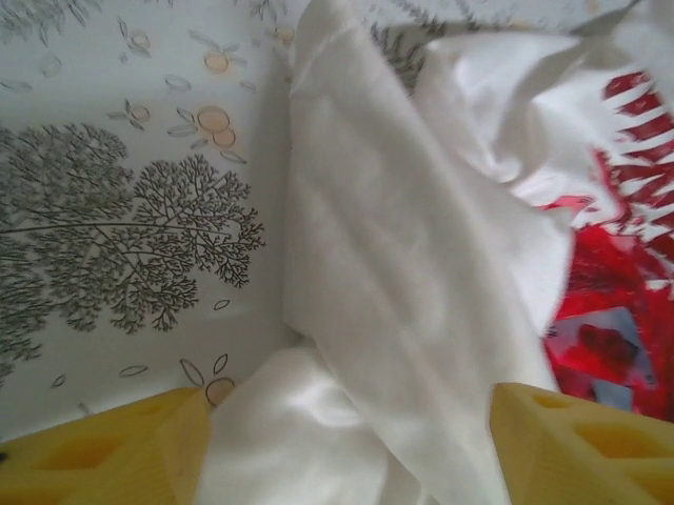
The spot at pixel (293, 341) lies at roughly 147mm from the camera.
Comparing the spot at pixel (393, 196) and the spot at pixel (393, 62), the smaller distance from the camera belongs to the spot at pixel (393, 196).
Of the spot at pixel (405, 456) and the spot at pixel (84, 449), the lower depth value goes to the spot at pixel (84, 449).
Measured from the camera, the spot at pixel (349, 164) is 135mm away.
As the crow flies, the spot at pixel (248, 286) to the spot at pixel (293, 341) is 25mm.
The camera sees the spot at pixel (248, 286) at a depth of 144mm.
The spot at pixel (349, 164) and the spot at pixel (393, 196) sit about 19mm from each other.
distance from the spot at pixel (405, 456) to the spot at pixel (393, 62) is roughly 164mm
